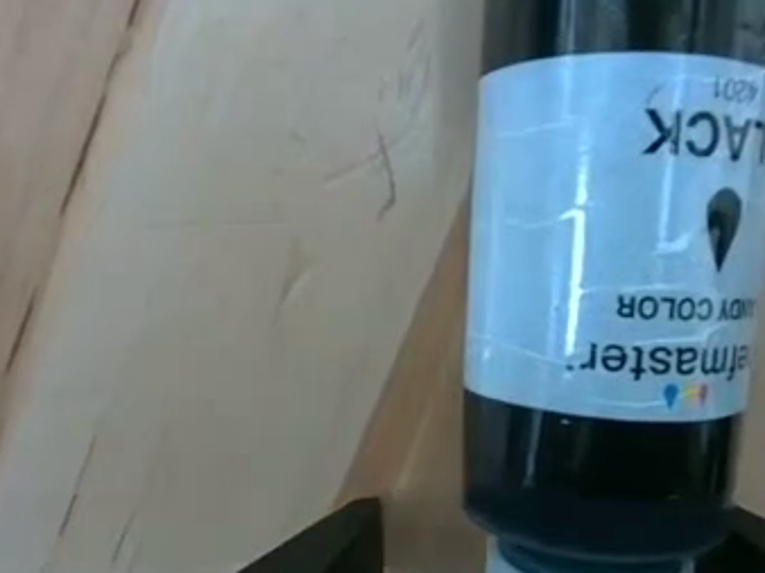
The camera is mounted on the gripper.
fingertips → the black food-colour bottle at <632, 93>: 63 mm
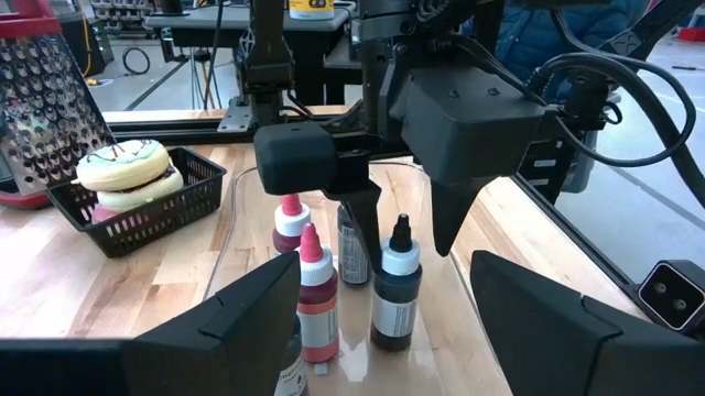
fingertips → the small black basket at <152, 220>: 351 mm
